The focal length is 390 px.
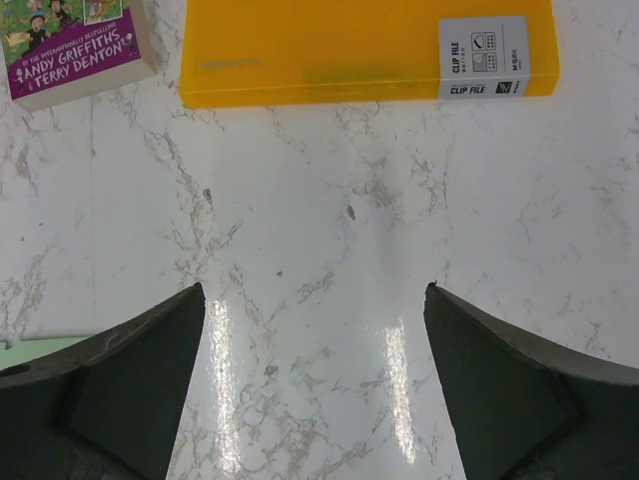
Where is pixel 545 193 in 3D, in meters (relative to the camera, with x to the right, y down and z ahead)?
(0.189, -0.039, 0.320)

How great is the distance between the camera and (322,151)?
0.342 metres

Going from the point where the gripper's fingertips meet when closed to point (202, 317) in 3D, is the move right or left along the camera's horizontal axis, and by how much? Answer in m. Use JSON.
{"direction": "left", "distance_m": 0.043}

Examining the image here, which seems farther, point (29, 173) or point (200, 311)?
point (29, 173)

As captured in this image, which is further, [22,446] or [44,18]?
[44,18]

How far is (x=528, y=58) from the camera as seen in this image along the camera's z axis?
0.309 m

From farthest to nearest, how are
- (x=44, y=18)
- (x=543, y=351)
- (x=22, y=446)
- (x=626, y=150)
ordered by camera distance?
(x=44, y=18), (x=626, y=150), (x=543, y=351), (x=22, y=446)

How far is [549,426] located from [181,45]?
0.403 m

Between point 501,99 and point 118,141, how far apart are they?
13.61 inches

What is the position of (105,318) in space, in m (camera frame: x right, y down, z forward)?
(-0.192, 0.070, 0.350)

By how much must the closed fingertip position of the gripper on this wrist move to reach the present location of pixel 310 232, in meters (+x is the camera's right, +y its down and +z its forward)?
(-0.005, -0.028, 0.188)

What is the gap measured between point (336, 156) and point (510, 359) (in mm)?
277

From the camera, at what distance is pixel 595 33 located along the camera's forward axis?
327 mm

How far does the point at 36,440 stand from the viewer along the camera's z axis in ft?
0.202

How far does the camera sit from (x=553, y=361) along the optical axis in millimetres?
77

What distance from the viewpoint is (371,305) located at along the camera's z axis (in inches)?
12.89

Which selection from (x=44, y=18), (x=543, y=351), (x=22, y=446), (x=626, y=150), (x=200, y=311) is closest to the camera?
(x=22, y=446)

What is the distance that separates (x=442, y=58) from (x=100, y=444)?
339 millimetres

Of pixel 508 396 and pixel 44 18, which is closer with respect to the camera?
pixel 508 396

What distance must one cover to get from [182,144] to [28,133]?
15.7 cm

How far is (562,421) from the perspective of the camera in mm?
65

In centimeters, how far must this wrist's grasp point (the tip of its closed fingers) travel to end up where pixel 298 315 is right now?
18.9

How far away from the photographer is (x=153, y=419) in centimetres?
10.4

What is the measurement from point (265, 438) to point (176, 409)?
0.236m

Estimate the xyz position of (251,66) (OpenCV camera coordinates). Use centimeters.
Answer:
(-5.7, -15.0, 33.5)

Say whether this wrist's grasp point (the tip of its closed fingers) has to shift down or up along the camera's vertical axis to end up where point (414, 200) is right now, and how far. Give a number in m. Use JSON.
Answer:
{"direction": "up", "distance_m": 0.055}

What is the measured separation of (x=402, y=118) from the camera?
1.106 ft
